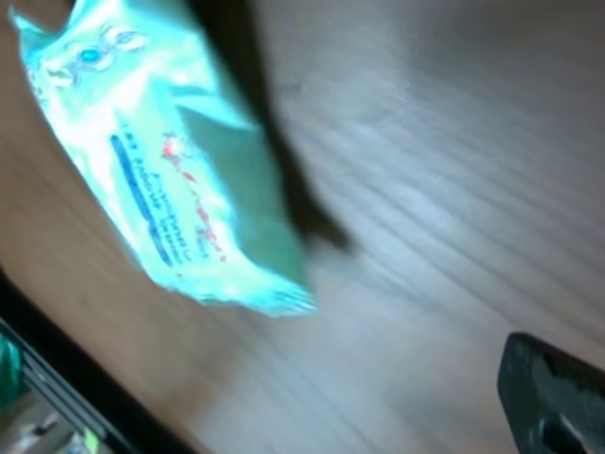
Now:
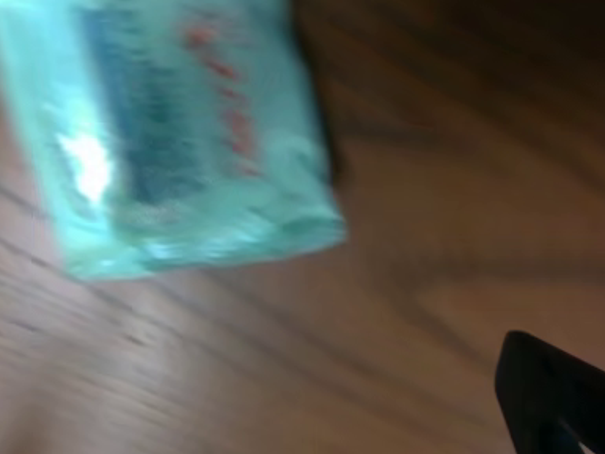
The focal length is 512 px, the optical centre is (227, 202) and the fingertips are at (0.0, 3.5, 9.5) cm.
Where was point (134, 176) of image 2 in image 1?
[158, 246]
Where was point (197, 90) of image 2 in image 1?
[175, 189]
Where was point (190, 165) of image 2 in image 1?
[182, 244]
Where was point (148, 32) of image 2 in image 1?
[143, 154]
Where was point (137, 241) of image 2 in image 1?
[169, 287]
